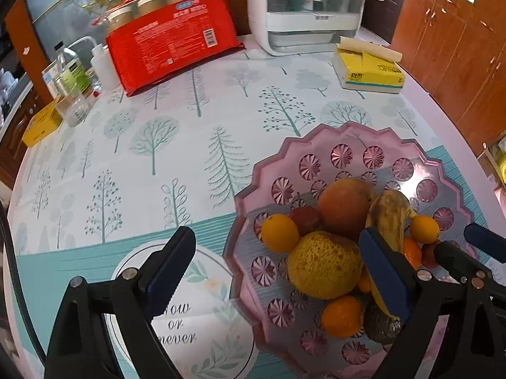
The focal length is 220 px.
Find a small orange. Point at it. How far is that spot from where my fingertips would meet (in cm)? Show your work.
Where the fingertips would meet: at (274, 227), depth ≈ 13.1 cm
Small orange: at (280, 233), depth ≈ 18.2 cm
Forward = object depth − fingertip depth = 18.2 − 13.1 = 5.1 cm
Right of the fingertips ≈ 0.5 cm
Down from the fingertips ≈ 1.9 cm
Straight-line distance = √(forward² + right² + down²) = √(5.1² + 0.5² + 1.9²) = 5.5 cm
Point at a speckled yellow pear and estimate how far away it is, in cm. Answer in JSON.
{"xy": [323, 264], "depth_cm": 15.9}
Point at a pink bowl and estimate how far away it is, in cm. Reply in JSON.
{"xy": [350, 133], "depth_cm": 24.3}
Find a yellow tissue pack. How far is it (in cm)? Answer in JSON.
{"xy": [371, 73], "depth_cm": 35.1}
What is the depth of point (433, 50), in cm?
123.1
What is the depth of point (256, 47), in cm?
47.9
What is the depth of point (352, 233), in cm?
19.8
